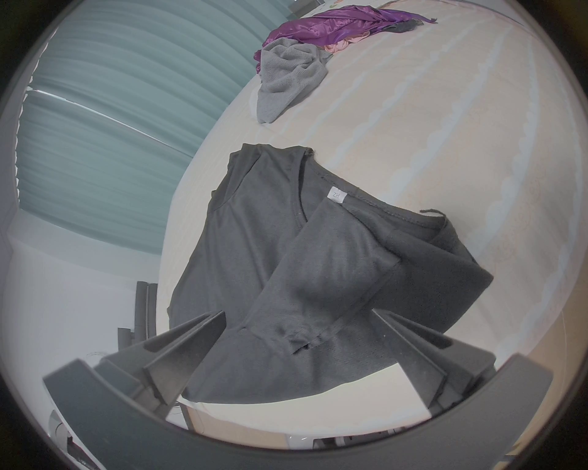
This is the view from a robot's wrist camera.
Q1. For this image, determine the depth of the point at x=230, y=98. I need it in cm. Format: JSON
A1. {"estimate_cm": 99}

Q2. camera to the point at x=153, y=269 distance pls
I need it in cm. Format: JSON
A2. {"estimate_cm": 184}

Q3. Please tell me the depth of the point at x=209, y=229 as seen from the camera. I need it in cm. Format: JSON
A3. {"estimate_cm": 31}

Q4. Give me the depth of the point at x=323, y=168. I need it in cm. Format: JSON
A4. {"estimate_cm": 16}

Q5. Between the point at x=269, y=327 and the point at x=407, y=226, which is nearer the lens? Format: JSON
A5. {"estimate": "point at x=407, y=226"}

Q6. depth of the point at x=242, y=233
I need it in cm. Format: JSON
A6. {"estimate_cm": 23}

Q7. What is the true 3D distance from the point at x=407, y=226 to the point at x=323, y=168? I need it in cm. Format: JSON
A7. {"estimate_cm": 10}

